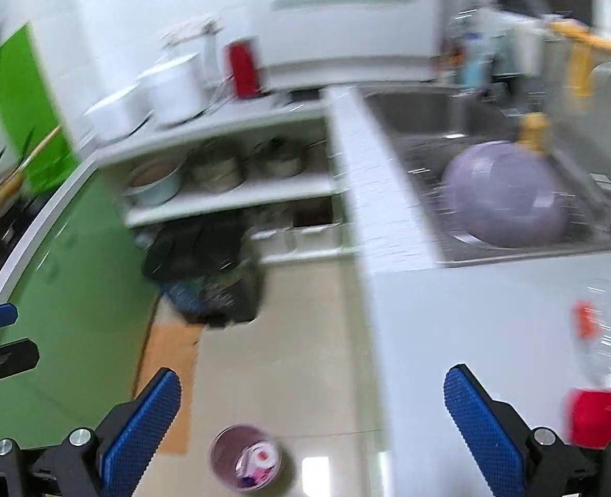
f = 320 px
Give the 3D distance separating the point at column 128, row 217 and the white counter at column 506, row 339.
144.6cm
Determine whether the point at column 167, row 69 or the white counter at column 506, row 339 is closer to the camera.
the white counter at column 506, row 339
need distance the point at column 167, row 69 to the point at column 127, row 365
114.3cm
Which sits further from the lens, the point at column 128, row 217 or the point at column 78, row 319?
the point at column 128, row 217
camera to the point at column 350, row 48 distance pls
80.6cm
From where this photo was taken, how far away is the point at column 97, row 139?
108.8cm
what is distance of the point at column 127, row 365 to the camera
111.3cm
